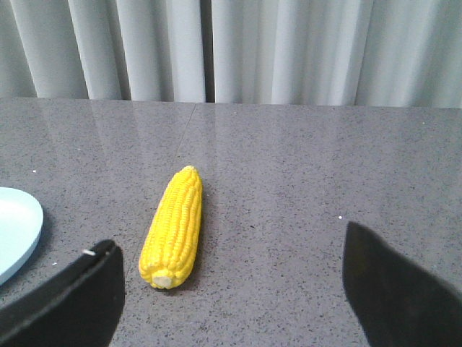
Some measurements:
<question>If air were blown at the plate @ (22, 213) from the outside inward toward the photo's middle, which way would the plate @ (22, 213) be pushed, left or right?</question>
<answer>Right.</answer>
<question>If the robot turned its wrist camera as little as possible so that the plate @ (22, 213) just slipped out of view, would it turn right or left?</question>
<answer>Right.</answer>
